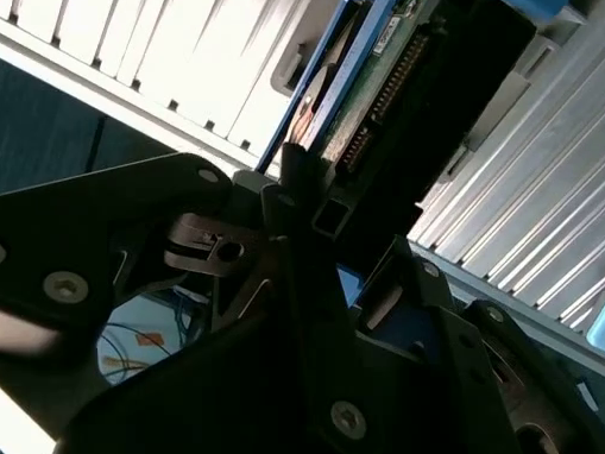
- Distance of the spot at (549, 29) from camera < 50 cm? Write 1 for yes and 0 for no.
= 1
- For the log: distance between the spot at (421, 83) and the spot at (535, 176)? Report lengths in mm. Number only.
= 425
